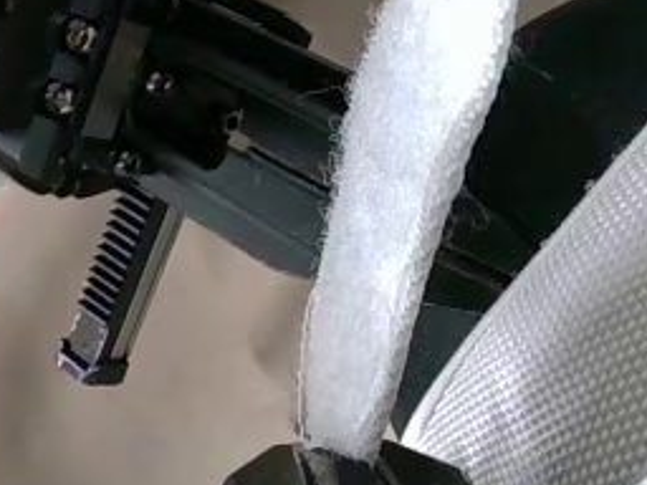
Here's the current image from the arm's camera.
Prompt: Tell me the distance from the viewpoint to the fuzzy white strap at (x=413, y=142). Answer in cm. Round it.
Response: About 8 cm.

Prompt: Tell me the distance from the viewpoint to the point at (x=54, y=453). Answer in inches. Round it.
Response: About 10 in.

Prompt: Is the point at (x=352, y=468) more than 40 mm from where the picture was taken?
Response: Yep.

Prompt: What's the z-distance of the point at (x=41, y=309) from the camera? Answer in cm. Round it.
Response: About 28 cm.

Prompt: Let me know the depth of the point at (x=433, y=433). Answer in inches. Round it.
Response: About 4 in.

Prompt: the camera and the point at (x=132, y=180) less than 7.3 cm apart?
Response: Nope.

